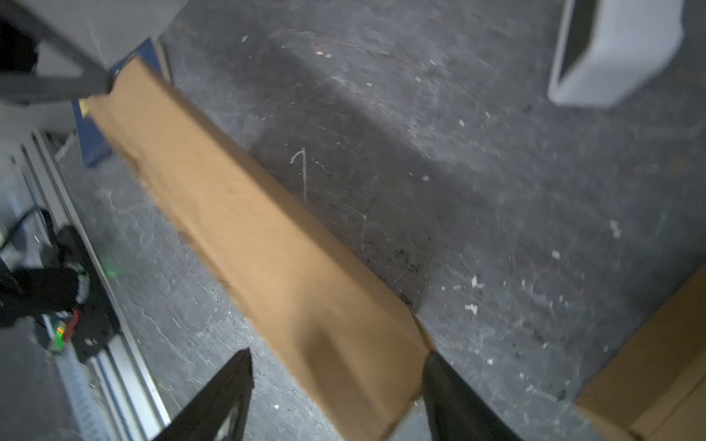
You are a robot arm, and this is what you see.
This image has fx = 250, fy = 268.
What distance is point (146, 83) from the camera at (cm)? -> 17
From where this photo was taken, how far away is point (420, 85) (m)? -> 0.29
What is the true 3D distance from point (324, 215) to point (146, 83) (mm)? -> 191
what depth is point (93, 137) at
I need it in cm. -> 41
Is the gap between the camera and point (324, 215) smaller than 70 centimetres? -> Yes
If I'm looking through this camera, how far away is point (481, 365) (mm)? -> 236
